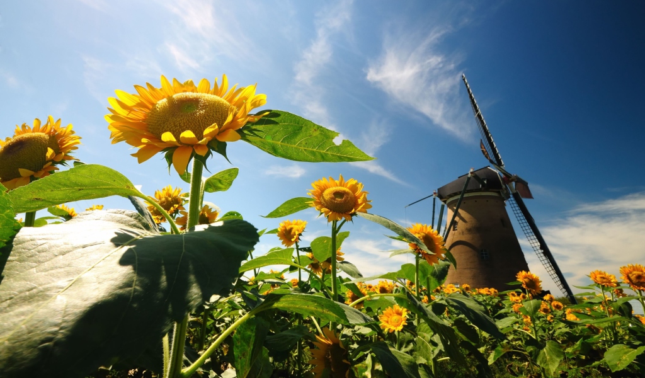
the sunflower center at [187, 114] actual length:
0.125 meters
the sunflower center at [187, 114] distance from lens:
0.592 meters
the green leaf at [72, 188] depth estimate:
0.503 meters
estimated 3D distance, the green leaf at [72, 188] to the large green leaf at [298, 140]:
0.293 meters
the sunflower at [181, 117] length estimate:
0.232 meters
